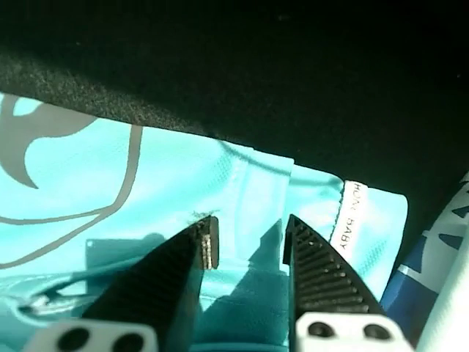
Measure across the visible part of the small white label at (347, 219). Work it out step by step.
Real size ~ 1.1 cm
Edge pixels: (338, 217), (361, 223)
Size in the image = sqrt((361 - 338)**2 + (223 - 217)**2) = 24 px
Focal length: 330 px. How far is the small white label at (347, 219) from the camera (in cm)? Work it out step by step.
Distance = focal length * real size / size in the image = 330 * 1.1 / 24 = 15.1 cm
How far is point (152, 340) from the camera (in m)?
0.071
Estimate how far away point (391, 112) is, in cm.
16.4
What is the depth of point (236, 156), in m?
0.152
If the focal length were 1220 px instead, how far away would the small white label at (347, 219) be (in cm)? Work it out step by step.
Distance = focal length * real size / size in the image = 1220 * 1.1 / 24 = 55.9 cm
